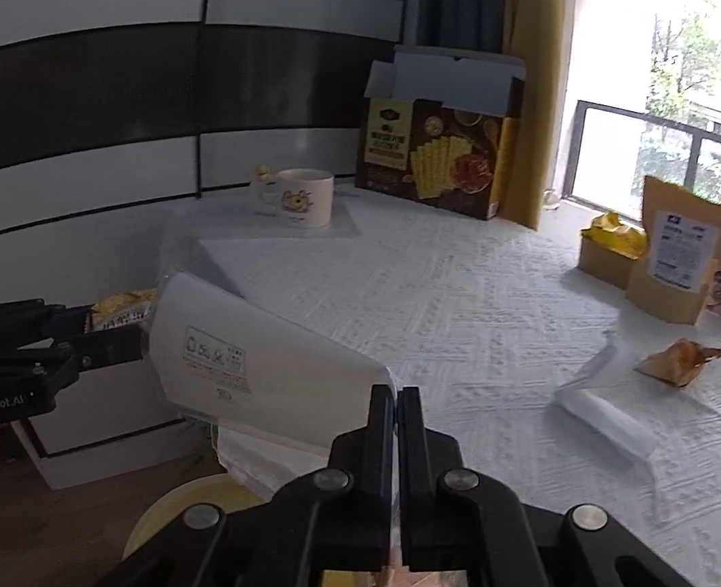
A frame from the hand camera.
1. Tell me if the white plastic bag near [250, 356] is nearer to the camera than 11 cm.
No.
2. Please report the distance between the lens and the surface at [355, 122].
101.1 cm.
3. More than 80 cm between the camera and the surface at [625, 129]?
Yes.
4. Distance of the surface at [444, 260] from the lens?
59.5 cm.
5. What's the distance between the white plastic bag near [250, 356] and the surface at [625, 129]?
254.7 cm.
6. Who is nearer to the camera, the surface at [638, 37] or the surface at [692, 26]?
The surface at [692, 26].
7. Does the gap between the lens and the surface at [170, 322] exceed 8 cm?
Yes.
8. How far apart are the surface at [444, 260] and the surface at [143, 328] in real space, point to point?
46.6 cm.
